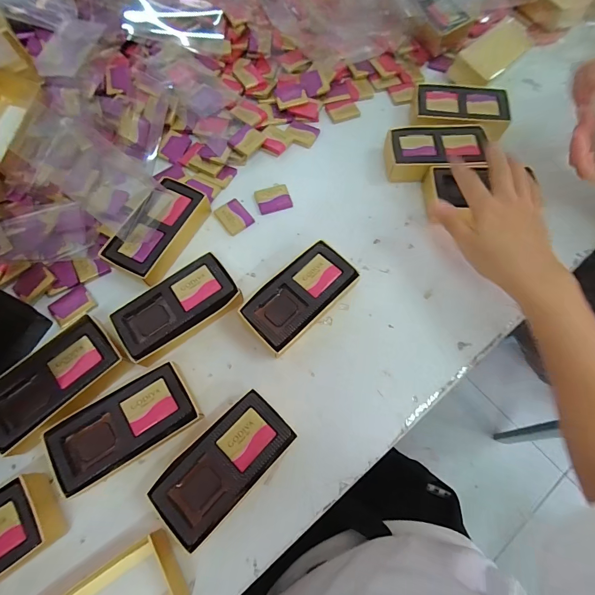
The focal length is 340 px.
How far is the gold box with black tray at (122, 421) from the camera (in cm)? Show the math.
Edges: (51, 467), (187, 389)
Actual size ≈ 13.7 cm
Apparent size = √((187 − 51)² + (467 − 389)²) = 157 px
Distance = focal length × actual size ÷ apparent size = 340 × 13.7 ÷ 157 = 29.7 cm
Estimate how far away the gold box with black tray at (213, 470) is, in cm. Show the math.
Edges: (272, 406), (165, 525)
Actual size ≈ 13.3 cm
Apparent size = √((272 − 165)² + (525 − 406)²) = 160 px
Distance = focal length × actual size ÷ apparent size = 340 × 13.3 ÷ 160 = 28.3 cm
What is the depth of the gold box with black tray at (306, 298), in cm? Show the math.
Edges: (256, 334), (340, 255)
Actual size ≈ 11.5 cm
Apparent size = √((340 − 256)² + (334 − 255)²) = 115 px
Distance = focal length × actual size ÷ apparent size = 340 × 11.5 ÷ 115 = 34.0 cm
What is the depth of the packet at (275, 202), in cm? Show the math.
Edges: (256, 204), (289, 193)
Actual size ≈ 4.1 cm
Apparent size = √((289 − 256)² + (204 − 193)²) = 35 px
Distance = focal length × actual size ÷ apparent size = 340 × 4.1 ÷ 35 = 39.8 cm
